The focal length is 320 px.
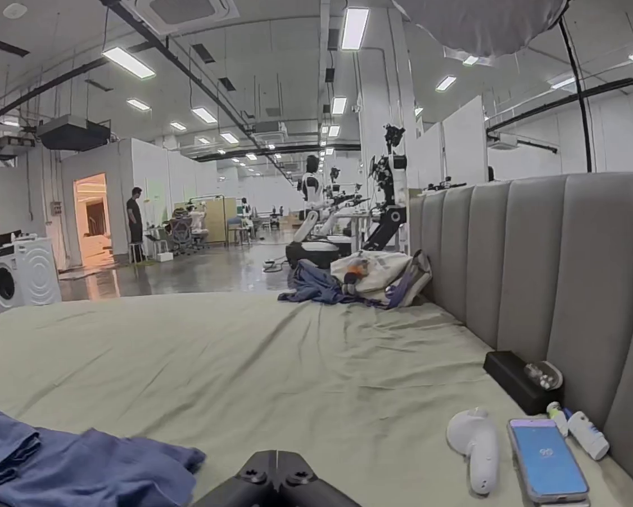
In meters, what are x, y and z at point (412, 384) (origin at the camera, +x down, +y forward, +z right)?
(0.208, 0.487, 0.164)

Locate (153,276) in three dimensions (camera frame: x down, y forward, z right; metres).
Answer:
(0.292, 4.724, -2.627)

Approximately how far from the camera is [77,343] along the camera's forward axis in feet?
2.188

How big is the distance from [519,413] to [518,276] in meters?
0.257

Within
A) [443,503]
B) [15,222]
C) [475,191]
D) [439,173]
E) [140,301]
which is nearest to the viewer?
[443,503]

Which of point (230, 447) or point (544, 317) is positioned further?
point (544, 317)

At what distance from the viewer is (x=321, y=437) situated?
35.7 cm

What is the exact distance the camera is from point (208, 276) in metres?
4.433

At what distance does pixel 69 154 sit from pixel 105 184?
160.2 centimetres

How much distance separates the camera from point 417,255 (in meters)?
0.989

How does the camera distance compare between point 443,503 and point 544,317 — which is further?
point 544,317

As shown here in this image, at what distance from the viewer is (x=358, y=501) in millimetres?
251

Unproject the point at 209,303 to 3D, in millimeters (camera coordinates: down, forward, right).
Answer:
(165, 1046, -367)

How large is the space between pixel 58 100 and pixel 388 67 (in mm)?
7143

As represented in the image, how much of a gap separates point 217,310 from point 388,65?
663.3 cm

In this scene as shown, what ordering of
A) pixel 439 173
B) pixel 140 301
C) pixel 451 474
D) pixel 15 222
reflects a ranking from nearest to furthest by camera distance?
pixel 451 474 < pixel 140 301 < pixel 439 173 < pixel 15 222

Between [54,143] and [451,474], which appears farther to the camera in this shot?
[54,143]

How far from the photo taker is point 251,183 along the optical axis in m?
7.580

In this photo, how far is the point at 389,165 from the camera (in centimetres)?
259.9

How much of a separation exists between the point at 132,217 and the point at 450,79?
8.022 meters

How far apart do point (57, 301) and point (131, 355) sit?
10.175 ft

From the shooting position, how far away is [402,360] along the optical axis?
57.7cm

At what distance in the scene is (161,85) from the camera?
6.303 m
